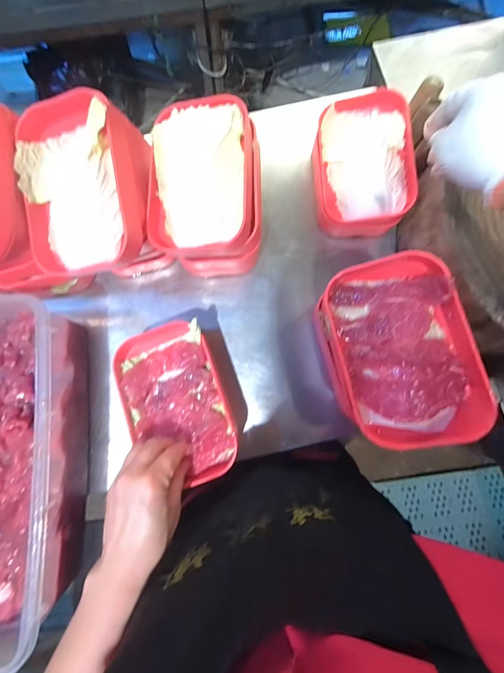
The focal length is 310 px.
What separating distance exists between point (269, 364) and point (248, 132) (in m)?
0.30

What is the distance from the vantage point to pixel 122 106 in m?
1.13

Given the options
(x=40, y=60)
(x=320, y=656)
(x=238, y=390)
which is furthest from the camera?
(x=40, y=60)

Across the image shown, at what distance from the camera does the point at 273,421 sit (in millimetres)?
452

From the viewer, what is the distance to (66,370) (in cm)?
39.1

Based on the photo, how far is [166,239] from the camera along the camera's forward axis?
1.208ft

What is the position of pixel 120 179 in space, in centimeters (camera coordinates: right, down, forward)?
(-13.9, -16.6, 30.3)

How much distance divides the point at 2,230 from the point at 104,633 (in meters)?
0.38

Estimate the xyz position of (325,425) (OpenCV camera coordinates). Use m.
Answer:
(0.100, 0.119, 0.449)

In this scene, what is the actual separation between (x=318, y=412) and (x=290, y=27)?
5.640 feet

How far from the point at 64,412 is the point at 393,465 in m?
1.13

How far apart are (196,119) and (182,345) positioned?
0.28 metres

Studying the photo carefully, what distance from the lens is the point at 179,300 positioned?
1.537 feet

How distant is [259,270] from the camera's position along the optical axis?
474 millimetres

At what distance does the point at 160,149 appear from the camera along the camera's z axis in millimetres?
342

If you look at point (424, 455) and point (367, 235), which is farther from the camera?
point (424, 455)

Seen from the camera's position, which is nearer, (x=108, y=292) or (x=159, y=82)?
(x=108, y=292)

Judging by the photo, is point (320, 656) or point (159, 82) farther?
point (159, 82)

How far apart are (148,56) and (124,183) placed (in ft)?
5.24

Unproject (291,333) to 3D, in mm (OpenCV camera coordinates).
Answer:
(58, -8, 466)

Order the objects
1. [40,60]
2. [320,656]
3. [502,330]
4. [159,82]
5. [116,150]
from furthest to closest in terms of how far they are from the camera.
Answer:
[159,82] > [40,60] > [502,330] > [116,150] > [320,656]

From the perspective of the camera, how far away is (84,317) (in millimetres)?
476

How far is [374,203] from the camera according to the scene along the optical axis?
429 millimetres
